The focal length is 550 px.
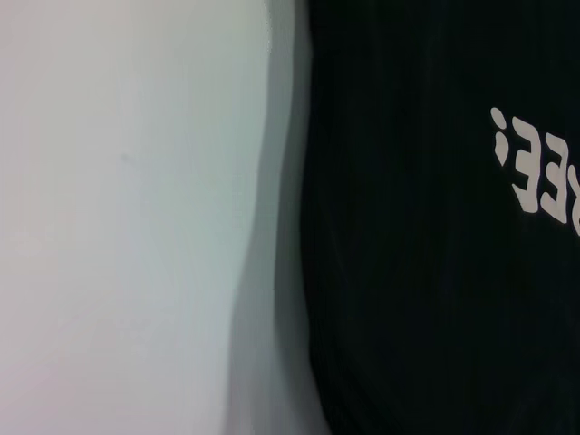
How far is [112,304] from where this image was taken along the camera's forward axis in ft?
0.510

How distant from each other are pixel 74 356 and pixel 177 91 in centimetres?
8.9

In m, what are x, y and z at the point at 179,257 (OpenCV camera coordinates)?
(-0.032, 0.012, 0.172)

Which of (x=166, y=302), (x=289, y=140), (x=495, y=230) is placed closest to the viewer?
(x=166, y=302)

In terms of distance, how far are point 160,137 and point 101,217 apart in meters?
0.034

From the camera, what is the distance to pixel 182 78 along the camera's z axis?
185mm

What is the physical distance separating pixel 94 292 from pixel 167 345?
0.089 feet

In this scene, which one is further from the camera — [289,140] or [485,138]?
[485,138]

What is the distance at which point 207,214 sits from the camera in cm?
18.2

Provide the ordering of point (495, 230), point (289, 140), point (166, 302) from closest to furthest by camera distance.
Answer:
point (166, 302) < point (289, 140) < point (495, 230)

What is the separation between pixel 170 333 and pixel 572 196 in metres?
0.303

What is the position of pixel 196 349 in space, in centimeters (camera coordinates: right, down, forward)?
(-2.7, 4.0, 17.0)

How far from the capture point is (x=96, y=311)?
152 millimetres

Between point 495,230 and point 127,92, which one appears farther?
point 495,230

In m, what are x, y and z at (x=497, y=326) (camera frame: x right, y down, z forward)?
(0.106, 0.053, 0.276)

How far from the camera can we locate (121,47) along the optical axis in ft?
0.567

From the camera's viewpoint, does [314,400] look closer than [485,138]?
Yes

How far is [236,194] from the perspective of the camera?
191mm

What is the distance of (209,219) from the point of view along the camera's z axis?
0.182m

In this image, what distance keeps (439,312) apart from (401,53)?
0.118m

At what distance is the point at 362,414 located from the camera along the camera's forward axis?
0.207 m

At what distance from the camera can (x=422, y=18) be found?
0.893 ft

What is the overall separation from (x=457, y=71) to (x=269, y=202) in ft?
0.495
